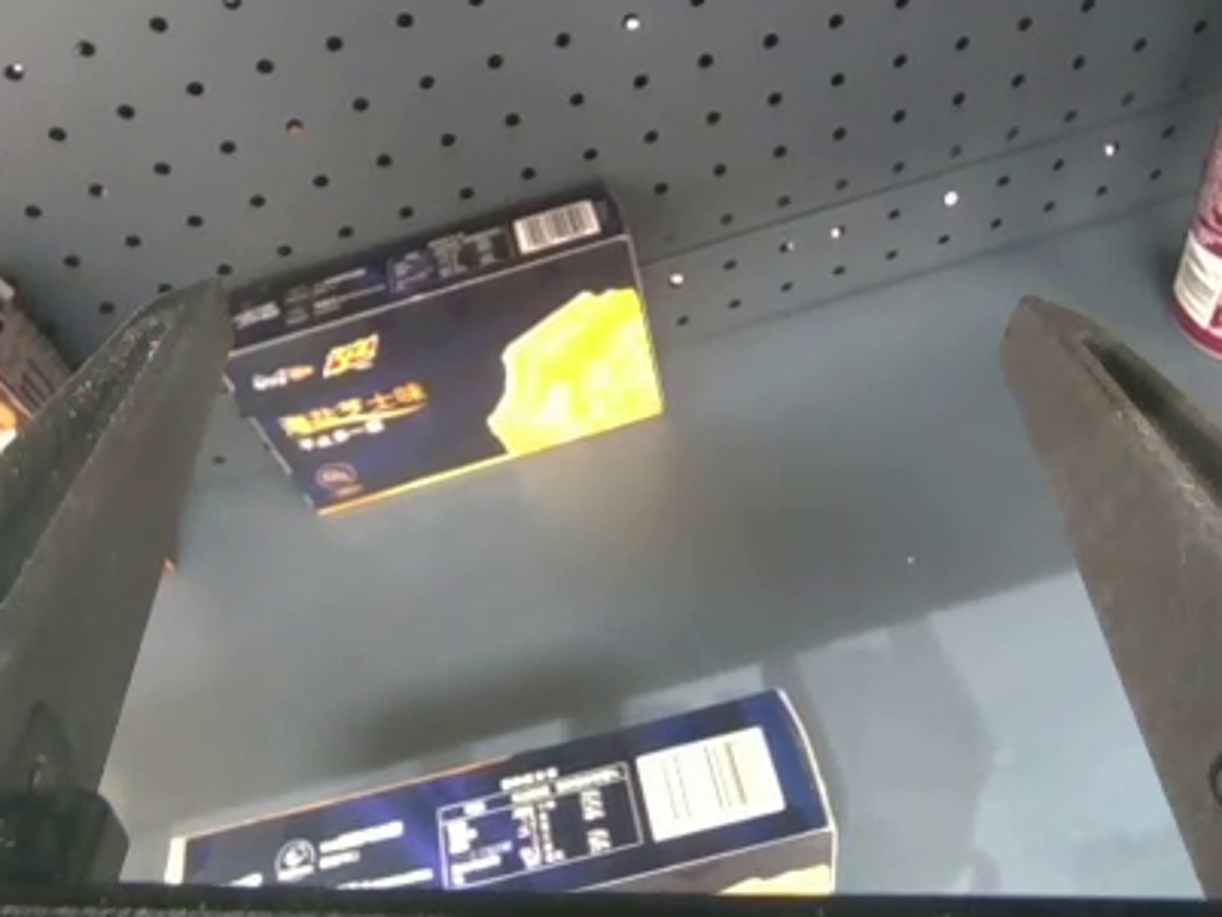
Query: Along its longest axis, how long is the dark blue cracker box seen at x=437, y=354 in millimetres?
Result: 165
Query: I'd like the distance from the camera to the dark blue cracker box seen at x=437, y=354. Give it in millimetres.
Result: 395
